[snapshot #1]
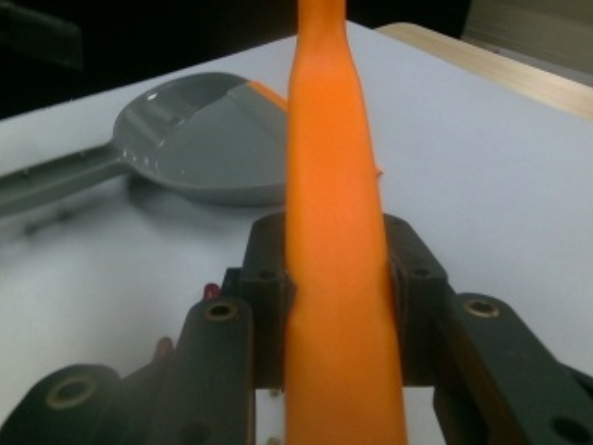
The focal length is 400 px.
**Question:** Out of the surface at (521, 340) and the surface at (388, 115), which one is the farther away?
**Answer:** surface at (388, 115)

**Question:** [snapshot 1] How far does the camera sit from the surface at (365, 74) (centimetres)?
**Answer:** 39.2

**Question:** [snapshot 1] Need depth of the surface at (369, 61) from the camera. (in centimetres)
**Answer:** 41.2

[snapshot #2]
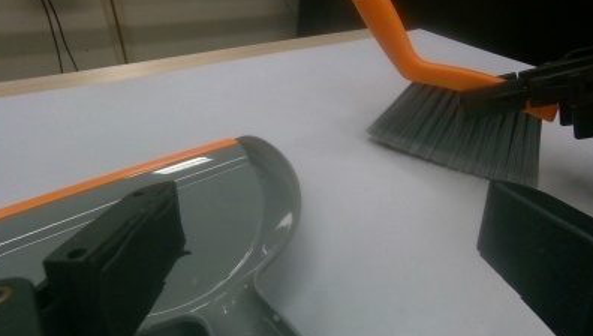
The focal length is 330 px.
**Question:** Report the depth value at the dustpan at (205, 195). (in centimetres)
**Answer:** 22.7

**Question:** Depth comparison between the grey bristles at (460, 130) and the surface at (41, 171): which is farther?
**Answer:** grey bristles at (460, 130)

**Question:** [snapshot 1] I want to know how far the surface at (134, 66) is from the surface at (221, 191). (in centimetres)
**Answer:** 56.4

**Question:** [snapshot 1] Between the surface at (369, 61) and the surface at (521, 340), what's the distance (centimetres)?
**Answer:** 39.7

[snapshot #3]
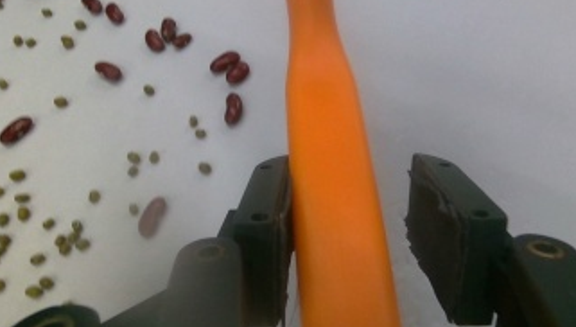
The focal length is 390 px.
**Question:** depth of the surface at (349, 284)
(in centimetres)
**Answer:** 7.3

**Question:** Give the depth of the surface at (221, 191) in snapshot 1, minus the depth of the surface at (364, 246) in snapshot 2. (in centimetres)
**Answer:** 3.3

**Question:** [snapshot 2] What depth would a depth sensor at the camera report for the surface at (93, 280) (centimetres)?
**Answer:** 6.0

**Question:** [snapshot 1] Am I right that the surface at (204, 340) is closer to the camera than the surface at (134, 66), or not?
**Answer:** yes

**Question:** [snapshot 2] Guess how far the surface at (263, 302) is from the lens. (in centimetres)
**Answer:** 13.7

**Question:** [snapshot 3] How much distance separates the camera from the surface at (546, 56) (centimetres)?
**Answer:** 19.4

